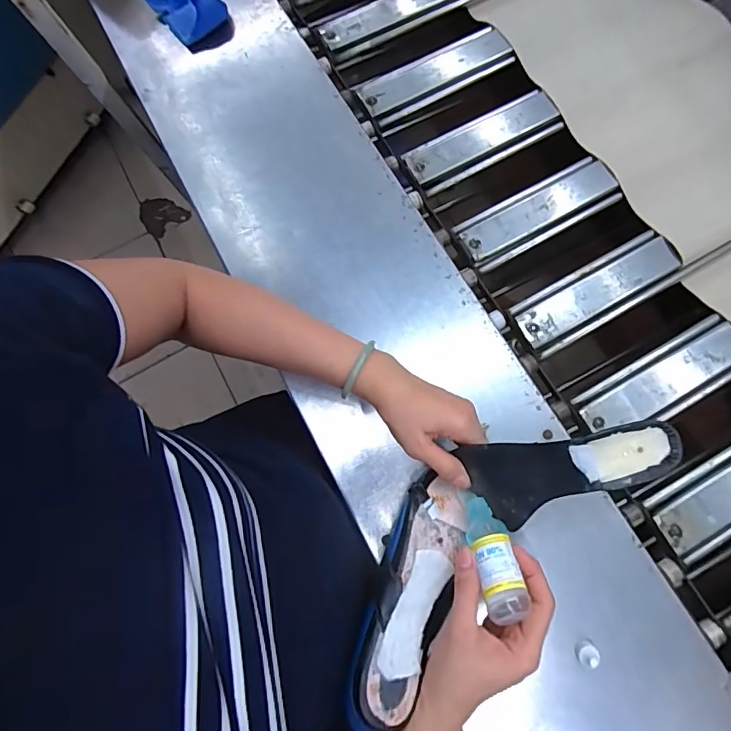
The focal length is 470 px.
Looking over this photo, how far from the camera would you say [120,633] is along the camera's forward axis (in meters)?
0.26

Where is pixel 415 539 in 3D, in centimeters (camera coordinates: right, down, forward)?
(4.5, 14.3, 40.9)

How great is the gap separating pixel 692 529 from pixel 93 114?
6.069 feet

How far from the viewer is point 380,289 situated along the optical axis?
55.8cm

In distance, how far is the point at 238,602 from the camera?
30.5 cm

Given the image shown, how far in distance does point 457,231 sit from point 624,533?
0.39 metres

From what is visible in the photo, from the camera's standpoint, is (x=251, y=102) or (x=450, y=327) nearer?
(x=450, y=327)

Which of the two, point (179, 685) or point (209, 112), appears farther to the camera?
point (209, 112)

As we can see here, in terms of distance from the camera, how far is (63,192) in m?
1.54

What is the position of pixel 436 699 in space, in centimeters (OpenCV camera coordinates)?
(5.5, 24.4, 37.1)

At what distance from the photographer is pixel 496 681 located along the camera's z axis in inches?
14.32

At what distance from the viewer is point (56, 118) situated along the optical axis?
4.493 feet

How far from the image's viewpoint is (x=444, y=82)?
64.7cm

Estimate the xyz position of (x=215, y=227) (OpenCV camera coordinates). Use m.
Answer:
(-0.185, -0.176, 0.594)

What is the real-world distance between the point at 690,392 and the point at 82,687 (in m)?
0.59

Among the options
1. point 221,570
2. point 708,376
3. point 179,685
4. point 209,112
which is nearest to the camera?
point 179,685

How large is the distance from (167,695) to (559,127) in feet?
2.34

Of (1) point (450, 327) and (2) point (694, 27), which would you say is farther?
(2) point (694, 27)

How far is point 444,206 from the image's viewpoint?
0.62 m

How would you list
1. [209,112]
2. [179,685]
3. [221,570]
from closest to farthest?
[179,685], [221,570], [209,112]

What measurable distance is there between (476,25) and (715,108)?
375mm

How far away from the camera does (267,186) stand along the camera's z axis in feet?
1.99

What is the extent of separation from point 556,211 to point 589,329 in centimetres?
16.2
